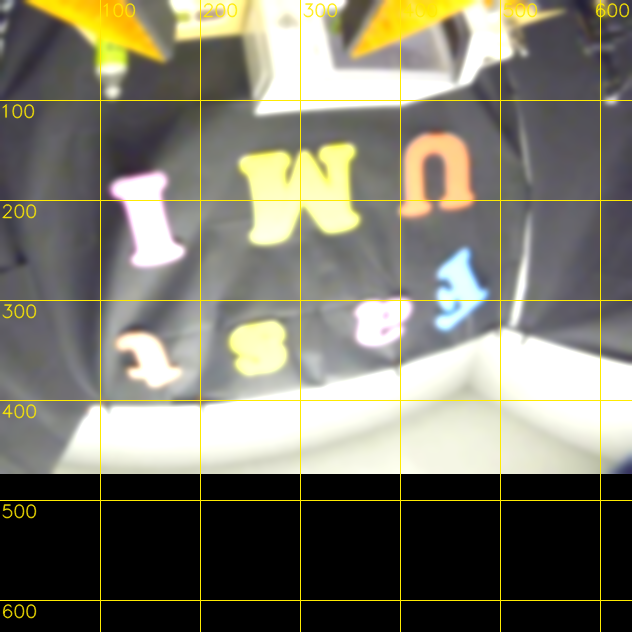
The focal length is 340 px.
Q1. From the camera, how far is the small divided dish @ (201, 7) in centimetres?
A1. Close to 47.8cm.

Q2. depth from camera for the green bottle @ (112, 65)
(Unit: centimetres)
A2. Depth: 42.4cm.

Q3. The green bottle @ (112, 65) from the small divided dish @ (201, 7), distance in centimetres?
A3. It comes to 22.8cm.

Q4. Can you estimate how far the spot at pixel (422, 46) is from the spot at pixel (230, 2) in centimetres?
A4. Best guess: 46.9cm.

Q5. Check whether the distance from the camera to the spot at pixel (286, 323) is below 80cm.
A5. No.

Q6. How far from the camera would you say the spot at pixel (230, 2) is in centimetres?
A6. Somewhere near 48.2cm.

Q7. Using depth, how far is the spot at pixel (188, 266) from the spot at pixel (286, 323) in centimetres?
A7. It comes to 38.5cm.

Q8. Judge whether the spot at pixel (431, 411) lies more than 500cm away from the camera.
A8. No.

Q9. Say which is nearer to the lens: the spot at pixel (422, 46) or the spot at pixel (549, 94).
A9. The spot at pixel (422, 46), I think.

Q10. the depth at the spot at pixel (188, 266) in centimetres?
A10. Close to 91.6cm.

